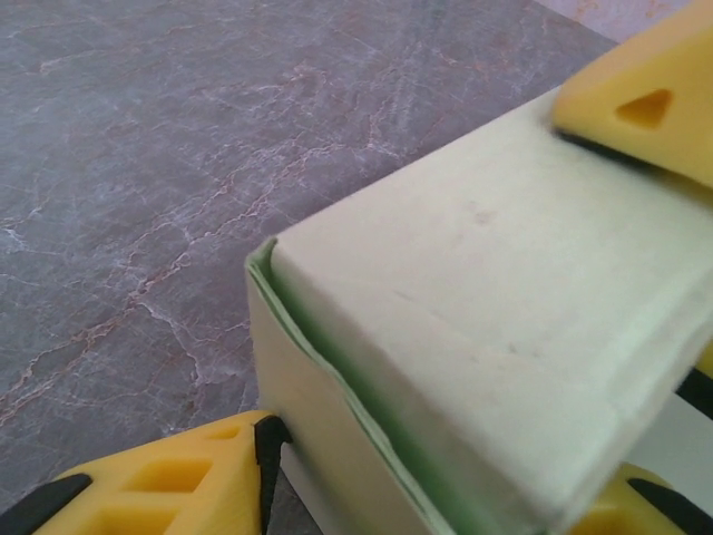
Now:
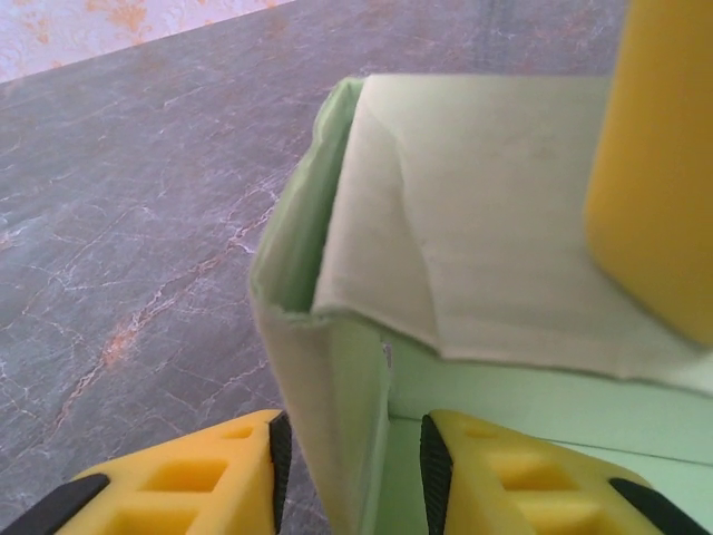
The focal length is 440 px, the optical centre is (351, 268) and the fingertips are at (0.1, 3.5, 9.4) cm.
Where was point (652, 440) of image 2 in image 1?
out of view
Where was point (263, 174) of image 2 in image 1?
[175, 200]
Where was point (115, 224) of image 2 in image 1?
out of view
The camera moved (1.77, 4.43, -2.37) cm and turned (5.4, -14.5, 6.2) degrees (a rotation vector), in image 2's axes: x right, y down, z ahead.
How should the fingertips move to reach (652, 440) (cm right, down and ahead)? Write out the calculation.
In image 1: out of view, so can't triangulate
Depth by eye ≈ 11.2 cm
Right of the camera = (x - centre x) · depth / focal length = (652 - 351) · 11.2 / 440 = 7.7 cm
Down from the camera = (y - centre y) · depth / focal length = (440 - 268) · 11.2 / 440 = 4.4 cm
From the fingertips = (right, down, depth) - fingertips = (7.7, 4.4, 11.2) - (0.1, 3.5, 9.4) = (7.6, 0.9, 1.8) cm
Between the fingers? no
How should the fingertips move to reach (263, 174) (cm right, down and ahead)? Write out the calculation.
In image 1: (175, 200)
Lens distortion: small
With the camera's turn undone = (175, 200) rotated by (-5.4, 14.5, -6.2) degrees = (292, 257)
Parallax in y = 257 - 174 = 83 px
Pixels from centre = 257 - 268 = -11 px
Depth = (focal length · move down - pixels from centre · move ahead) / parallax = (440 · 4.43 - (-11) · (-2.37)) / 83 = (1949.2 - 26.07) / 83 = 1923.13 / 83 = 23.2 cm
Right of the camera = (x - centre x) · depth / focal length = (263 - 351) · 23.2 / 440 = -4.6 cm
Down from the camera = (y - centre y) · depth / focal length = (174 - 268) · 23.2 / 440 = -5.0 cm
From the fingertips = (right, down, depth) - fingertips = (-4.6, -5.0, 23.2) - (0.1, 3.5, 9.4) = (-4.7, -8.5, 13.8) cm
Between the fingers? no
